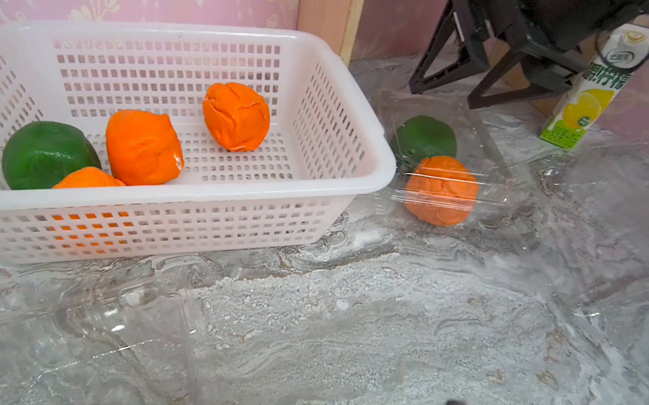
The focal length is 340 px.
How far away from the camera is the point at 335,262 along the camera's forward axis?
32.8 cm

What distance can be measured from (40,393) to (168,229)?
13.3 centimetres

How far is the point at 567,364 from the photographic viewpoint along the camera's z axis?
306 mm

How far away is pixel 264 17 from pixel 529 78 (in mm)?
381

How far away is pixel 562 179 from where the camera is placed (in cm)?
50.1

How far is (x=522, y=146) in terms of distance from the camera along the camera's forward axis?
1.785 feet

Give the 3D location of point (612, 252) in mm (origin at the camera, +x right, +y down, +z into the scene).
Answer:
(304, 53, 417)

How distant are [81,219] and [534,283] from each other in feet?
1.311

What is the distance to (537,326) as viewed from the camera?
0.327m

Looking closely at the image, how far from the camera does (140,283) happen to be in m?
0.267

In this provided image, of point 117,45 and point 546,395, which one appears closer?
point 546,395

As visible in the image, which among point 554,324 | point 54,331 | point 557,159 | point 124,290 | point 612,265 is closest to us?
point 54,331

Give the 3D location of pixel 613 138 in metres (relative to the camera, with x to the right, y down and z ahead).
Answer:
(0.439, -0.090, 0.612)

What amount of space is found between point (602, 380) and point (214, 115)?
41.1 cm

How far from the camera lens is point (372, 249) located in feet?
1.146

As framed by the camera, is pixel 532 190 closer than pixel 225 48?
No

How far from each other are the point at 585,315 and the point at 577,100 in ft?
0.990

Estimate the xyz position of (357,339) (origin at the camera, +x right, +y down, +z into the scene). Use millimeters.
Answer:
(24, 105, 278)

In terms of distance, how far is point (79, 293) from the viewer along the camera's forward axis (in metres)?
0.249

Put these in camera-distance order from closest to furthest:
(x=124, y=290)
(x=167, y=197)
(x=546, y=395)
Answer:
1. (x=167, y=197)
2. (x=124, y=290)
3. (x=546, y=395)

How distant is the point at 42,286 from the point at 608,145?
29.44 inches

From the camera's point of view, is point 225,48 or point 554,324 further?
point 225,48

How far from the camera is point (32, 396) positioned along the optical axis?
19.4cm
